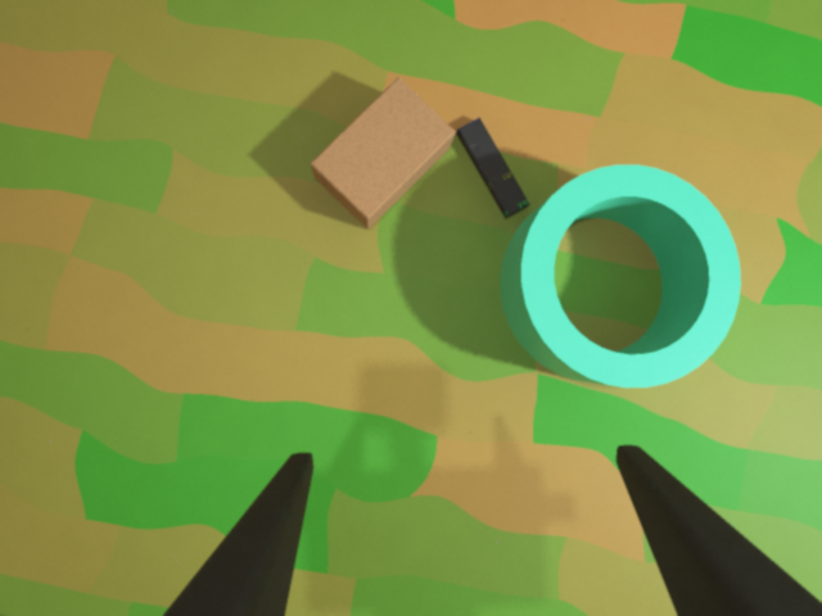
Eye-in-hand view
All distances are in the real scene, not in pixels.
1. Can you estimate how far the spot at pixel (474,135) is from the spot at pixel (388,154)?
approximately 0.054 m
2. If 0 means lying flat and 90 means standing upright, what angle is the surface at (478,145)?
approximately 1°
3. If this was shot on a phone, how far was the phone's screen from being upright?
approximately 84°
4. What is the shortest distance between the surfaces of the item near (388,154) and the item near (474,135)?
approximately 0.007 m
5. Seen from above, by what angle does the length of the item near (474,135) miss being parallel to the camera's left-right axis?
approximately 60°
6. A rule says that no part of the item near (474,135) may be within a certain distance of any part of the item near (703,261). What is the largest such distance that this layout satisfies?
approximately 0.004 m
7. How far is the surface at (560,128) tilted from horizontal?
approximately 0°
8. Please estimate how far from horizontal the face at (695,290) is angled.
approximately 90°
